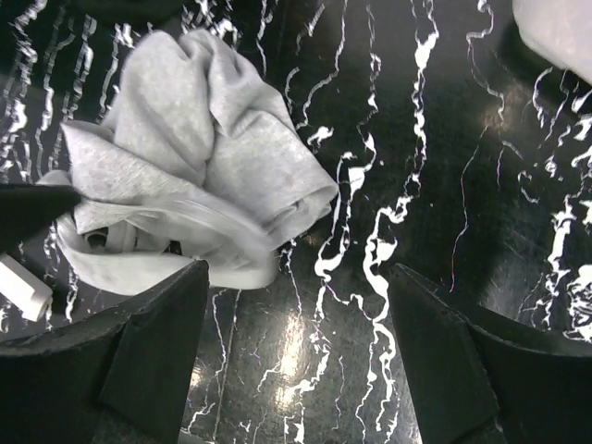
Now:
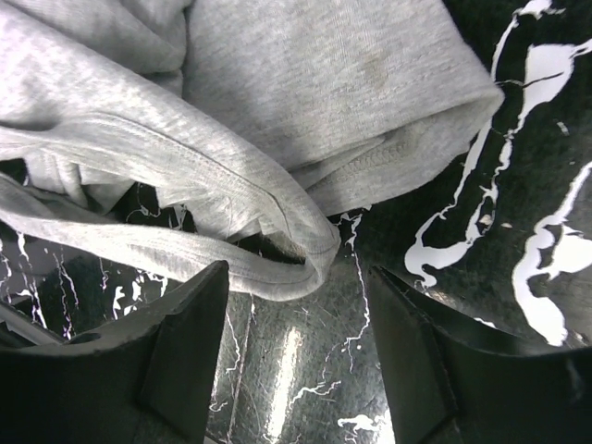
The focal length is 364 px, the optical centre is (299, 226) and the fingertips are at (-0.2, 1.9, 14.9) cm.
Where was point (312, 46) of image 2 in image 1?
[264, 173]
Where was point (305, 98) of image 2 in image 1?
[262, 194]
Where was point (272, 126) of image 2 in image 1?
[248, 207]
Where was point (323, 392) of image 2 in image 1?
[279, 370]
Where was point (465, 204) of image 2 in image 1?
[337, 235]
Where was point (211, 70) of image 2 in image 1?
[218, 186]
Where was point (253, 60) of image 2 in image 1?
[238, 180]
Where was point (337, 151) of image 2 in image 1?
[276, 213]
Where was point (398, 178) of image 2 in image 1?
[303, 223]
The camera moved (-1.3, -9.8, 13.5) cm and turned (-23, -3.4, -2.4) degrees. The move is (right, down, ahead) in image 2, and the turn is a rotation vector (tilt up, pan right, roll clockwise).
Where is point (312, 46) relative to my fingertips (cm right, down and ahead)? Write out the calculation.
Same point in image 1: (264, 173)
Lens distortion: small
With the camera's turn undone = (264, 173) rotated by (23, 3.4, 2.4) degrees = (288, 4)
Parallax in y = 4 − 46 = -42 px
Pixels from centre = 4 − 226 = -222 px
Depth = (focal length × move down − pixels from centre × move ahead) ÷ parallax = (364 × (-9.8) − (-222) × 13.5) ÷ (-42) = (-3567.2 − (-2997)) ÷ (-42) = -570.2 ÷ (-42) = 13.6 cm
Right of the camera = (x − centre x) × depth ÷ focal length = (312 − 299) × 13.6 ÷ 364 = 0.5 cm
Down from the camera = (y − centre y) × depth ÷ focal length = (46 − 226) × 13.6 ÷ 364 = -6.7 cm
Offset = (right, down, depth) − fingertips = (0.5, -6.7, 13.6) − (-0.2, 1.9, 14.9) = (0.7, -8.6, -1.3) cm
Would closing now pinch that exact spot? no
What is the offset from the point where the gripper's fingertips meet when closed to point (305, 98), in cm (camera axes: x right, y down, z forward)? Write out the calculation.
Same point in image 1: (262, 194)
Lens distortion: small
With the camera's turn undone = (262, 194) rotated by (23, 3.4, 2.4) degrees = (286, 31)
Parallax in y = 31 − 98 = -67 px
Pixels from centre = 31 − 226 = -195 px
Depth = (focal length × move down − pixels from centre × move ahead) ÷ parallax = (364 × (-9.8) − (-195) × 13.5) ÷ (-67) = (-3567.2 − (-2632.5)) ÷ (-67) = -934.7 ÷ (-67) = 14.0 cm
Right of the camera = (x − centre x) × depth ÷ focal length = (305 − 299) × 14.0 ÷ 364 = 0.2 cm
Down from the camera = (y − centre y) × depth ÷ focal length = (98 − 226) × 14.0 ÷ 364 = -4.9 cm
Offset = (right, down, depth) − fingertips = (0.2, -4.9, 14.0) − (-0.2, 1.9, 14.9) = (0.4, -6.8, -0.9) cm
Would closing now pinch that exact spot? no
